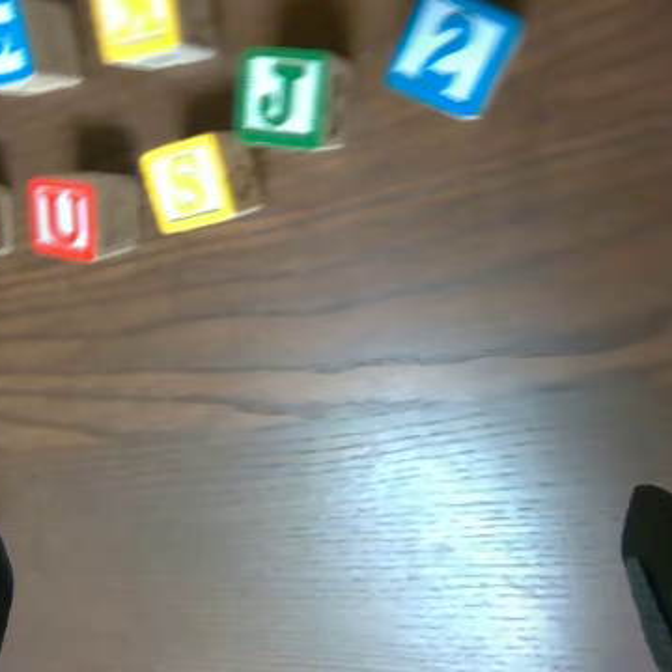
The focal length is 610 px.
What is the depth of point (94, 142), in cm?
25.4
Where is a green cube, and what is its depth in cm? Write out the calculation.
Location: (294, 81)
Endpoints: (288, 148), (295, 49)
Span in pixels = sqrt((295 - 288)**2 + (148 - 49)**2) = 99 px
Real span ~ 3.0 cm
Depth = focal length * real span / span in pixels = 610 * 3.0 / 99 = 18.5 cm
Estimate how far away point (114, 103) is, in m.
0.246
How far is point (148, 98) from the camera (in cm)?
24.1
